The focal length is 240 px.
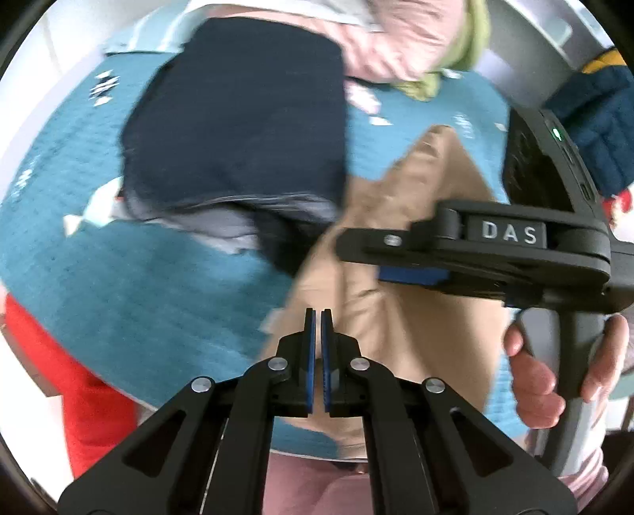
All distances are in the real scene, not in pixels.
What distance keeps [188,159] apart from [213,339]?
169 mm

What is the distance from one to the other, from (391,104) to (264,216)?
1.168ft

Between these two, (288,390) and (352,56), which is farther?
(352,56)

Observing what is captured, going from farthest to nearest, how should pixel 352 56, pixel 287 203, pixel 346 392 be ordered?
pixel 352 56 → pixel 287 203 → pixel 346 392

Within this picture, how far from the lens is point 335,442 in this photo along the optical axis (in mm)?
200

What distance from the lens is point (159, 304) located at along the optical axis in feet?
0.68

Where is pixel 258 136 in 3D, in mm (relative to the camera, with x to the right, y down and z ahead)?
(-55, -111, 201)

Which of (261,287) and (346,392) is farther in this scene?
(261,287)

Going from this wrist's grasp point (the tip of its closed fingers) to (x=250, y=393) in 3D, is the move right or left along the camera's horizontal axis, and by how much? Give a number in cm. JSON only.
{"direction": "left", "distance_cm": 1.9}

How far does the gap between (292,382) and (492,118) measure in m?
0.81

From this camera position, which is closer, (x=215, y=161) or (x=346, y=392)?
(x=346, y=392)

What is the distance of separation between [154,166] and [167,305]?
0.14 meters

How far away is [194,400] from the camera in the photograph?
0.06m

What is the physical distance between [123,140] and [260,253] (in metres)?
0.22

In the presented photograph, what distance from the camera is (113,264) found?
0.668 ft

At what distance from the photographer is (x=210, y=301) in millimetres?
220

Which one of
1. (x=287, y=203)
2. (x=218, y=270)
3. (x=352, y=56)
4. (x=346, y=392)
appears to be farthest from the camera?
(x=352, y=56)

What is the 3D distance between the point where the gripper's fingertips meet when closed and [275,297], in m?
0.11

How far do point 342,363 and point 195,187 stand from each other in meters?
0.18

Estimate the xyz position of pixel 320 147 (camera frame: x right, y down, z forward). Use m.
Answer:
(0.003, -0.105, 0.221)

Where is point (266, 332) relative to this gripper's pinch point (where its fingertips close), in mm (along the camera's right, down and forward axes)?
(-49, 38, 91)

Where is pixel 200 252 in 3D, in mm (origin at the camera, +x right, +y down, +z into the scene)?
(-122, -4, 232)

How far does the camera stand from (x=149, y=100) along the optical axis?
194 mm

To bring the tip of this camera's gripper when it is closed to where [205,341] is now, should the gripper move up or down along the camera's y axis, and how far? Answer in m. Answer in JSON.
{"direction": "down", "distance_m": 0.047}

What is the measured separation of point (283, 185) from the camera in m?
0.19

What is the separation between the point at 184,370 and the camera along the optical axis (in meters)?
0.19

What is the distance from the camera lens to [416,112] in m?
0.39
